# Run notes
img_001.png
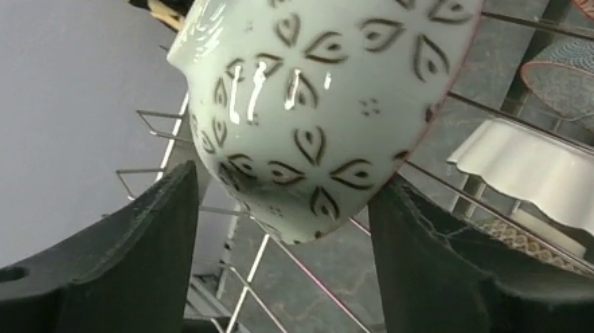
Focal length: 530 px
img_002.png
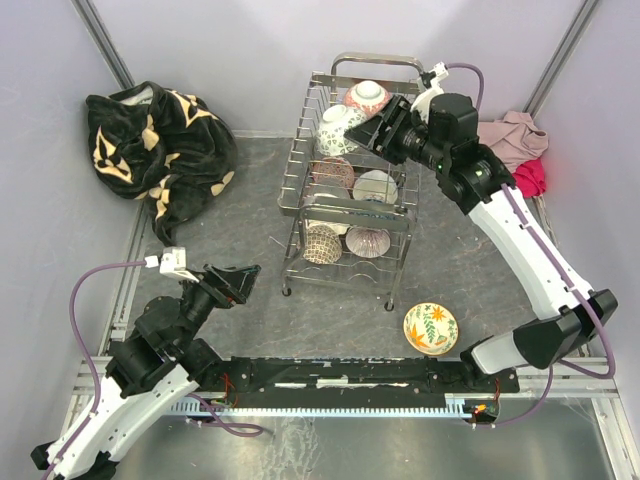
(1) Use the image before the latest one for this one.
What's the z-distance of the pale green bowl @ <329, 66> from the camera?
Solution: 116mm
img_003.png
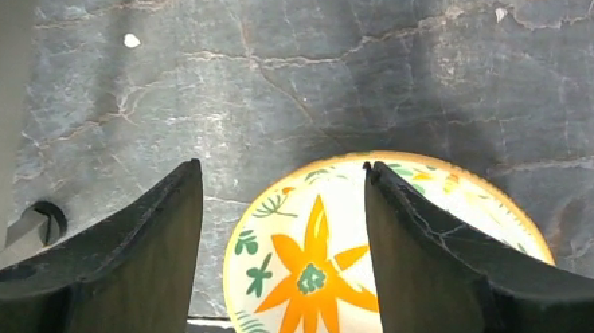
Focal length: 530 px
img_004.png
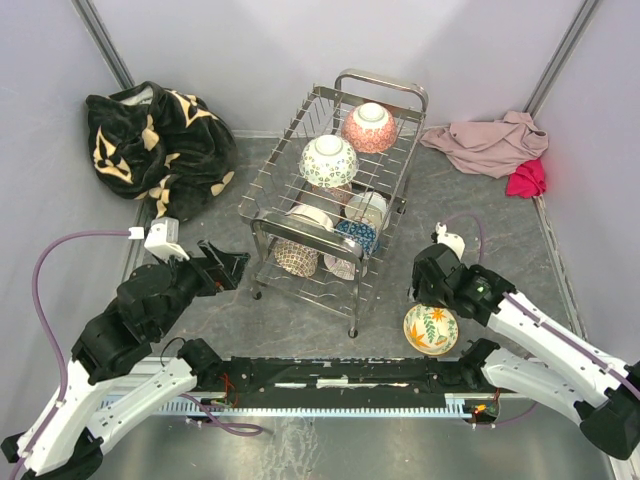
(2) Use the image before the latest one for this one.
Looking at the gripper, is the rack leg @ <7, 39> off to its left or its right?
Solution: Left
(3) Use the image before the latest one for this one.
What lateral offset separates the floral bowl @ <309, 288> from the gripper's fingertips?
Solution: Right: 11mm
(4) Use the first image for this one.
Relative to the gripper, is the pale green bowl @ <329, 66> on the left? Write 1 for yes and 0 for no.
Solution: 0
